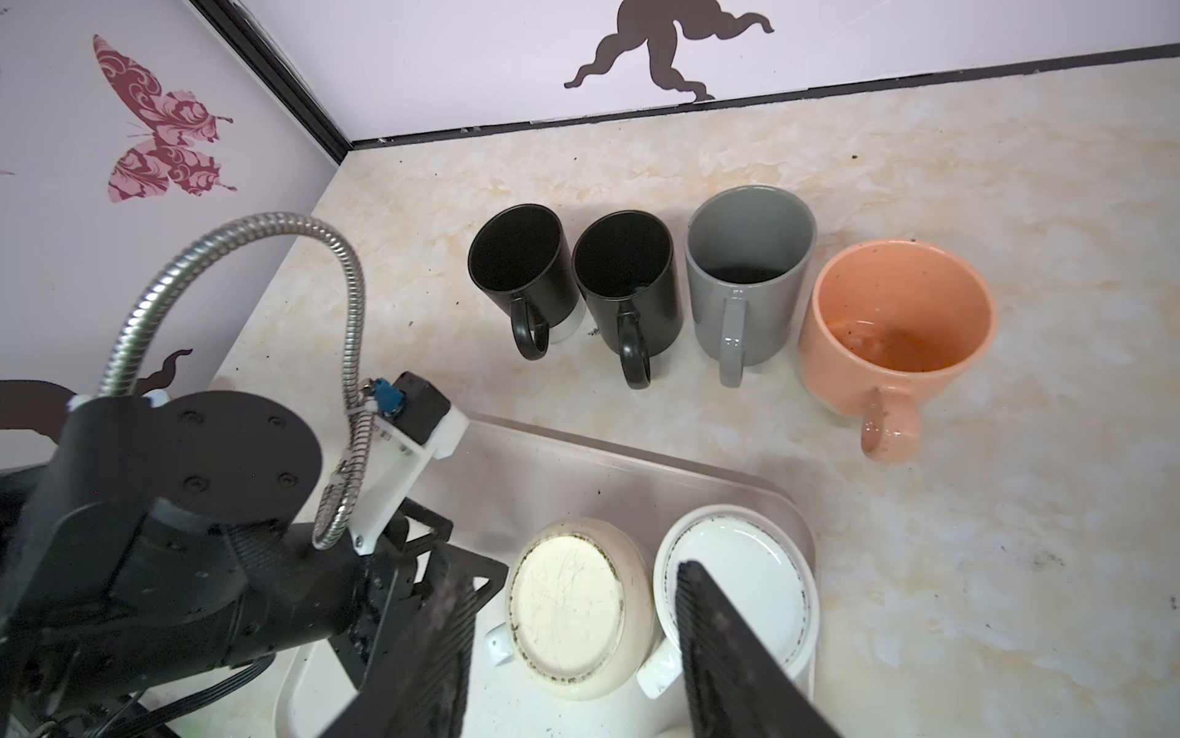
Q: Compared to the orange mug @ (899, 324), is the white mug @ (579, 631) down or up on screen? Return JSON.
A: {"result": "down"}
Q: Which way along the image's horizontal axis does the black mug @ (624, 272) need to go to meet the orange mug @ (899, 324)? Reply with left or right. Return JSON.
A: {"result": "right"}
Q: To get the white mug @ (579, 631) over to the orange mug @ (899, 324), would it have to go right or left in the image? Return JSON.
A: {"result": "right"}
